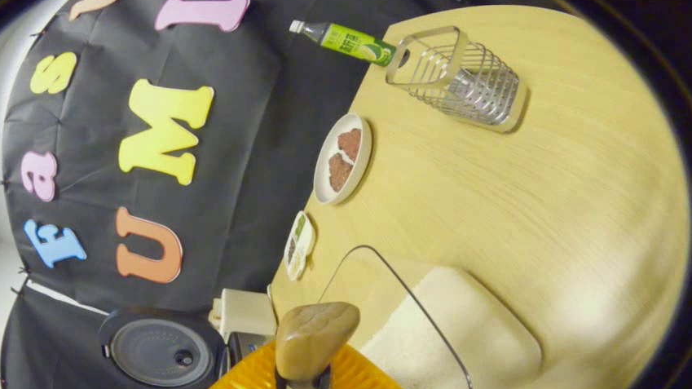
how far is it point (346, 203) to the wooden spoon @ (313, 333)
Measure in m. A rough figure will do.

0.46 meters

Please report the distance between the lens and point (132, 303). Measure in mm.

733 millimeters

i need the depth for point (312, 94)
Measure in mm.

732 millimeters

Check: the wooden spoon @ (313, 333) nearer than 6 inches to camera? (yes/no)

yes

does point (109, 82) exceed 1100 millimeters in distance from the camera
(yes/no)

no

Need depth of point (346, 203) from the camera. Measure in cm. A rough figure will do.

53 centimeters

